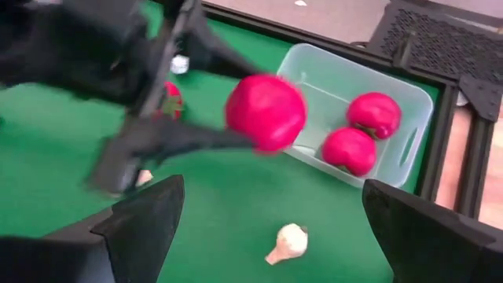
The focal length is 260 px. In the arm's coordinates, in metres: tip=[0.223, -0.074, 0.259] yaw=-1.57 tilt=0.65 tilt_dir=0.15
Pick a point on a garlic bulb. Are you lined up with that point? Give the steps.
Garlic bulb: pixel (291, 248)
Going straight down, the gripper lands at: (280, 208)
Offset right in the picture ~ 0.012 m
Offset up in the picture ~ -0.049 m
Picture right, in the arm's axes = (cos(yaw), sin(yaw)) = (cos(-1.57), sin(-1.57)) = (0.001, -1.000)
Picture up, in the arm's axes = (-sin(yaw), cos(yaw)) = (1.000, 0.001)
Move = offset right * picture right + offset up * picture up = 0.012 * (0.001, -1.000) + (-0.049) * (1.000, 0.001) = (-0.049, -0.012) m
Goal = tip + move = (0.223, -0.074) + (-0.049, -0.012) = (0.174, -0.086) m
Length of the move = sqrt((-0.049)**2 + (-0.012)**2) = 0.050 m
Lined up (within 0.02 m)? 0.050 >= 0.02, so no
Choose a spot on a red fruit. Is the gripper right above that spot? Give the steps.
Red fruit: pixel (348, 148)
Going straight down, the gripper lands at: (280, 208)
Offset right in the picture ~ 0.088 m
Offset up in the picture ~ 0.072 m
Picture right, in the arm's axes = (cos(yaw), sin(yaw)) = (cos(-1.57), sin(-1.57)) = (0.001, -1.000)
Picture up, in the arm's axes = (-sin(yaw), cos(yaw)) = (1.000, 0.001)
Move = offset right * picture right + offset up * picture up = 0.088 * (0.001, -1.000) + 0.072 * (1.000, 0.001) = (0.072, -0.088) m
Goal = tip + move = (0.223, -0.074) + (0.072, -0.088) = (0.295, -0.162) m
Length of the move = sqrt(0.072**2 + (-0.088)**2) = 0.114 m
Lined up (within 0.02 m)? 0.114 >= 0.02, so no
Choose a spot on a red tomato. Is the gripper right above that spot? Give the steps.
Red tomato: pixel (266, 109)
Going straight down, the gripper lands at: (280, 208)
Offset right in the picture ~ -0.008 m
Offset up in the picture ~ 0.066 m
Picture right, in the arm's axes = (cos(yaw), sin(yaw)) = (cos(-1.57), sin(-1.57)) = (0.001, -1.000)
Picture up, in the arm's axes = (-sin(yaw), cos(yaw)) = (1.000, 0.001)
Move = offset right * picture right + offset up * picture up = -0.008 * (0.001, -1.000) + 0.066 * (1.000, 0.001) = (0.066, 0.008) m
Goal = tip + move = (0.223, -0.074) + (0.066, 0.008) = (0.289, -0.066) m
Length of the move = sqrt(0.066**2 + 0.008**2) = 0.066 m
Lined up (within 0.02 m)? 0.066 >= 0.02, so no
